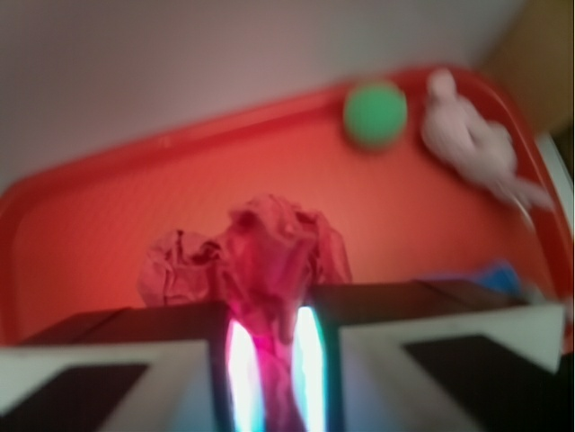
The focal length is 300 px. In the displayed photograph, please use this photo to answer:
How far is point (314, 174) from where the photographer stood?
217 mm

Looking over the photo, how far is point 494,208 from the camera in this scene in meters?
0.205

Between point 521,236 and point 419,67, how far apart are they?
0.144m

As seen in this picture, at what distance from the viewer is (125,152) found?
222mm

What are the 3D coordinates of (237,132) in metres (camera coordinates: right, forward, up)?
(-0.026, 0.220, 0.065)

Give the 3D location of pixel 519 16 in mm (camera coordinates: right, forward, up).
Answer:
(165, 171, 136)

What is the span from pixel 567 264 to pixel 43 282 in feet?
1.223

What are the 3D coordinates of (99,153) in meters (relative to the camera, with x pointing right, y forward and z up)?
(-0.134, 0.223, 0.052)

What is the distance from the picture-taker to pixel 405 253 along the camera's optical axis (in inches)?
7.94

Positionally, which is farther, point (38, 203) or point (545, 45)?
point (38, 203)

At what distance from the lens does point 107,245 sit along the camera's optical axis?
0.213 metres

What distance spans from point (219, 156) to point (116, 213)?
0.289ft

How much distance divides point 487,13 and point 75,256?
331 millimetres

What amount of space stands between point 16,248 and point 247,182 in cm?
18.5

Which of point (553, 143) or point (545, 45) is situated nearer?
point (545, 45)

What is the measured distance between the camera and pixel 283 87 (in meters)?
0.210

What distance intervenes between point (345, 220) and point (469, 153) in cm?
8.9

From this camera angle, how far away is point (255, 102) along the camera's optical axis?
0.709ft

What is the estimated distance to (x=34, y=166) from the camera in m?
0.218

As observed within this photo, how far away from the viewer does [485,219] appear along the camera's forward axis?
0.667 feet
